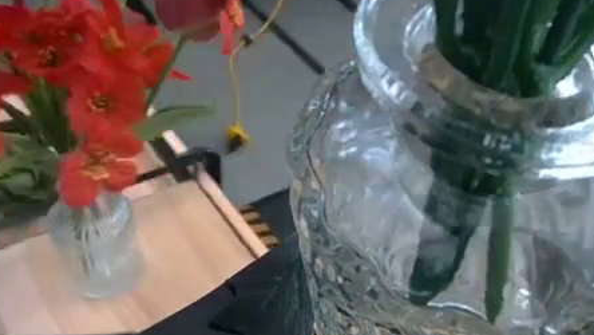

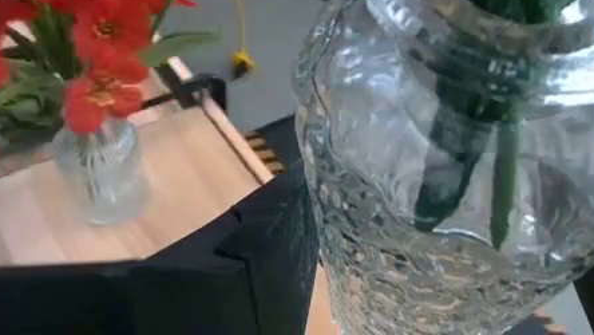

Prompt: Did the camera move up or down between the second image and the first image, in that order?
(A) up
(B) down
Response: A

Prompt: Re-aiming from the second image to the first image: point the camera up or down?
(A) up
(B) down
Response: A

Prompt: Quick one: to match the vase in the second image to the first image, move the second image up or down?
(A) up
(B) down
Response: B

